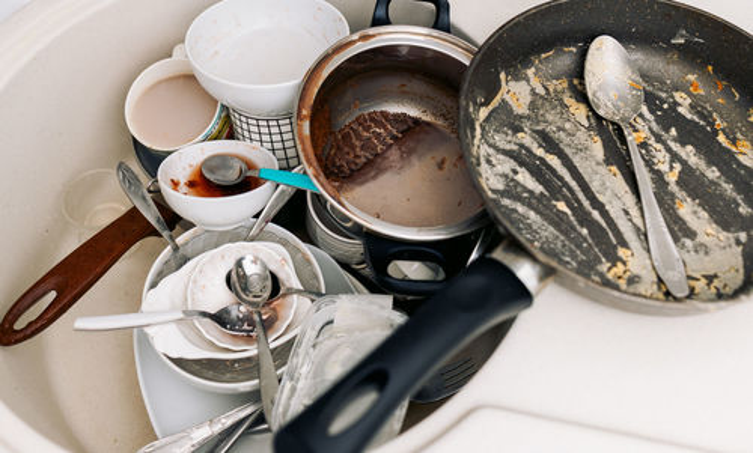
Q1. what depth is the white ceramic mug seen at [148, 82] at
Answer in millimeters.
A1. 673

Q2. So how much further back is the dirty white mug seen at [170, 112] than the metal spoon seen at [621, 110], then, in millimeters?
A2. 107

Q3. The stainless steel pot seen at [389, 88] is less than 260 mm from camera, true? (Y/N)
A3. N

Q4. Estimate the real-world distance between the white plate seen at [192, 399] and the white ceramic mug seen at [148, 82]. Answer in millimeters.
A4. 277

